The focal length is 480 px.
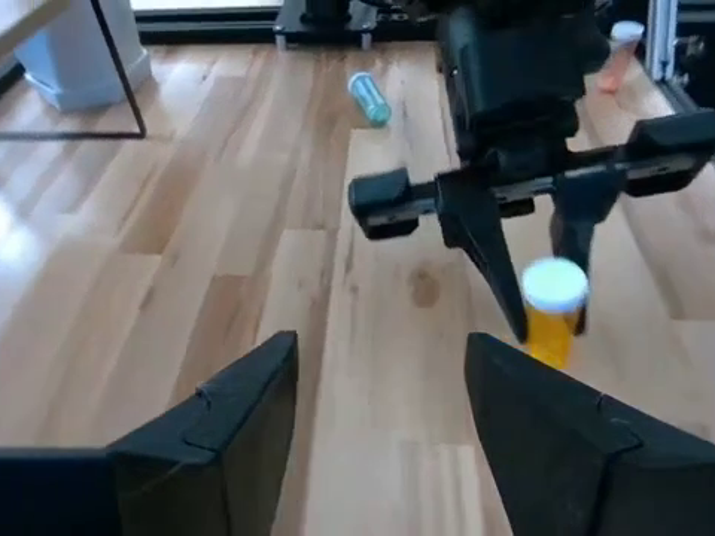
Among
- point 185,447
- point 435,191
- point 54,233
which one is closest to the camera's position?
point 185,447

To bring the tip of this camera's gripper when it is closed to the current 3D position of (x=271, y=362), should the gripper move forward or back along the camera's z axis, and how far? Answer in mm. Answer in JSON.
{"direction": "back", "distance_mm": 24}

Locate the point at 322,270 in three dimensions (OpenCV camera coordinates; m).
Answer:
(-0.025, 0.002, 0.345)

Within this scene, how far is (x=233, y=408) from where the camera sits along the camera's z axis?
0.07 m

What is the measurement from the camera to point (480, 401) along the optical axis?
0.10 m

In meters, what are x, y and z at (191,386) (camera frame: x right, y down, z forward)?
(-0.099, 0.071, 0.284)

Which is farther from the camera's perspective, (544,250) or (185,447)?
(544,250)

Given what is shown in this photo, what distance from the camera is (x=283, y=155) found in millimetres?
443

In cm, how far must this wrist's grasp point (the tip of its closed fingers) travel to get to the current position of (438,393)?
18.0

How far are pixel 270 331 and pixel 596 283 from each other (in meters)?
0.22

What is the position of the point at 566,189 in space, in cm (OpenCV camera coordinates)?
(10.5, -3.9, 24.4)

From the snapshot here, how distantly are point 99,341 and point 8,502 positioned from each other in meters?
0.31

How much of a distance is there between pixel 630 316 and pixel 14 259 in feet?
1.45

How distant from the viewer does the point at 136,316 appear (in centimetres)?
32.1

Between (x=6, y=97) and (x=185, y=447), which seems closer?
(x=185, y=447)

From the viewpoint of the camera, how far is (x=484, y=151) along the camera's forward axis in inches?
9.81

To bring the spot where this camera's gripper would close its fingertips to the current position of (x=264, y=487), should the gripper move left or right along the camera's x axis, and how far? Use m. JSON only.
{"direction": "left", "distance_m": 0.022}

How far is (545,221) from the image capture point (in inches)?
14.67

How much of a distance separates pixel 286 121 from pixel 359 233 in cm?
18.1

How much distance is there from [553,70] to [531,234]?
0.516 ft

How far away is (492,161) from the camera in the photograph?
24.8cm

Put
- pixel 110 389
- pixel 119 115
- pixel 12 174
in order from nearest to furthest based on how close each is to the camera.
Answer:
pixel 110 389 < pixel 12 174 < pixel 119 115

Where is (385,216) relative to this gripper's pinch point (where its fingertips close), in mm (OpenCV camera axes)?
(7, -48, 159)

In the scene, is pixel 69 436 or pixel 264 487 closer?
pixel 264 487

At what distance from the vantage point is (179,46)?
61.3cm

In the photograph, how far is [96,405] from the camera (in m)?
0.28

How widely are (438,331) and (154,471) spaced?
0.28 meters
